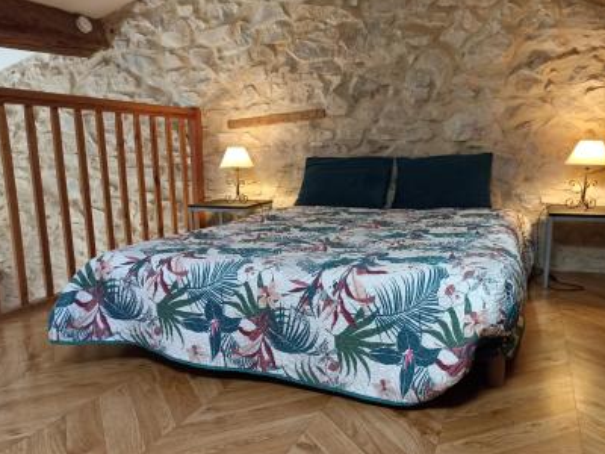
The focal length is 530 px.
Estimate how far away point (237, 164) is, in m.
3.855
